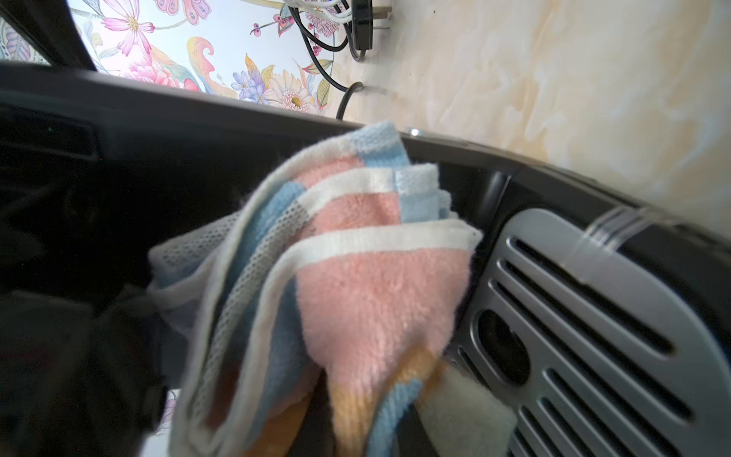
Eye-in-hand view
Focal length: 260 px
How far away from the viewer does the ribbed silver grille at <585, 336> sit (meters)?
Approx. 0.071 meters
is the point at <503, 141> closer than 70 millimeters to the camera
No
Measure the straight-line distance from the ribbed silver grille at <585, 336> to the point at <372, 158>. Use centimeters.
Approx. 7.5 centimeters
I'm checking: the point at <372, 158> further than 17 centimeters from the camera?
No
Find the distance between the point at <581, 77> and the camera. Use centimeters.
Approx. 9.9 centimeters
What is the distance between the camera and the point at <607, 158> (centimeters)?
Approx. 9.0 centimeters
